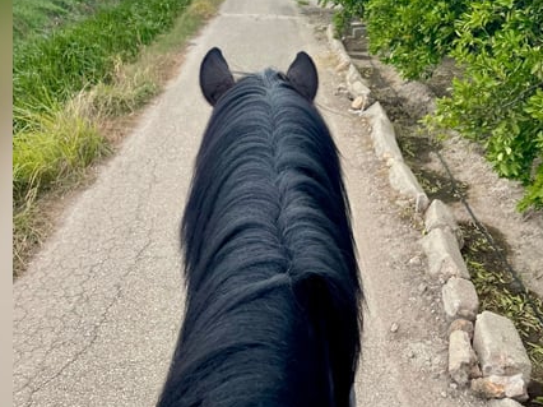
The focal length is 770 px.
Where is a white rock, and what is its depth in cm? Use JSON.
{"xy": [500, 347], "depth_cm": 384.1}
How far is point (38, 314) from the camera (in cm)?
444.8
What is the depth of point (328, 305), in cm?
217.6
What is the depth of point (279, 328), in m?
2.078
